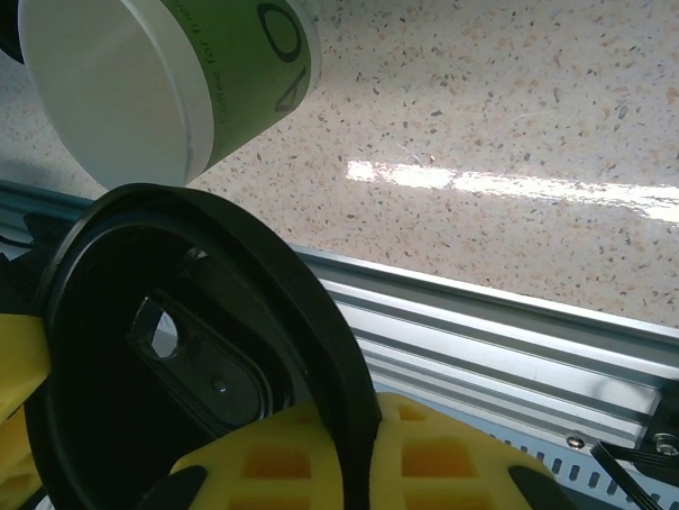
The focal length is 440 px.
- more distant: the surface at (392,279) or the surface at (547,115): The surface at (392,279)
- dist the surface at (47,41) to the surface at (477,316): 25.2 centimetres
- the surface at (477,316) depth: 26.7 centimetres
